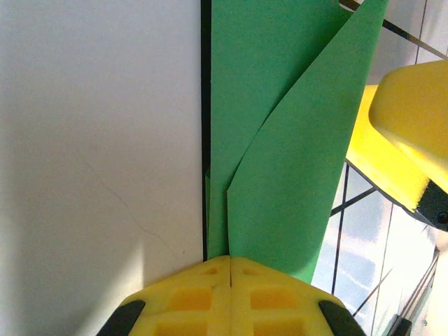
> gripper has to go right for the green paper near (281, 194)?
Yep.
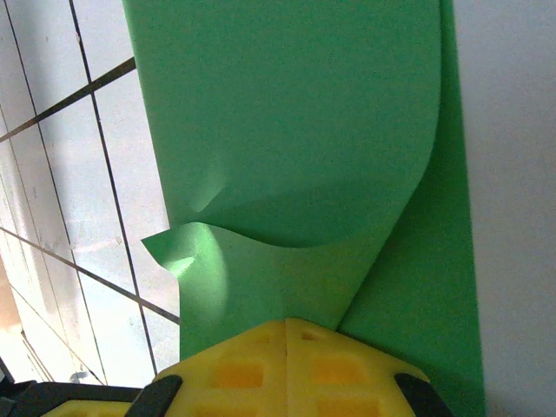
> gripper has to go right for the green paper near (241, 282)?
Nope.
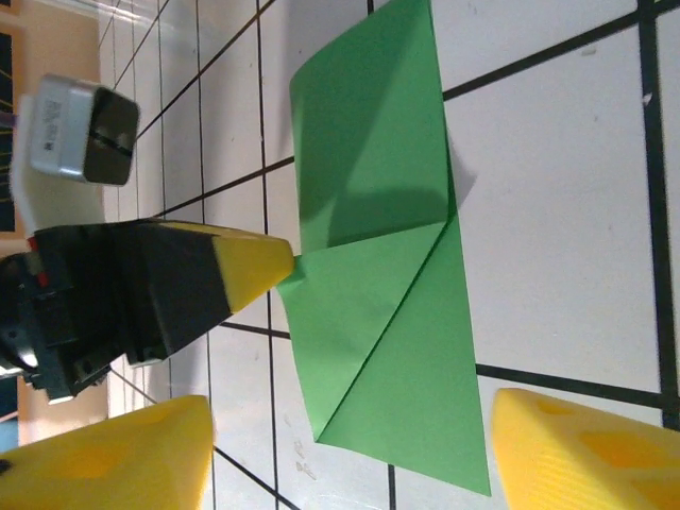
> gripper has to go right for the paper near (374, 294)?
Yep.
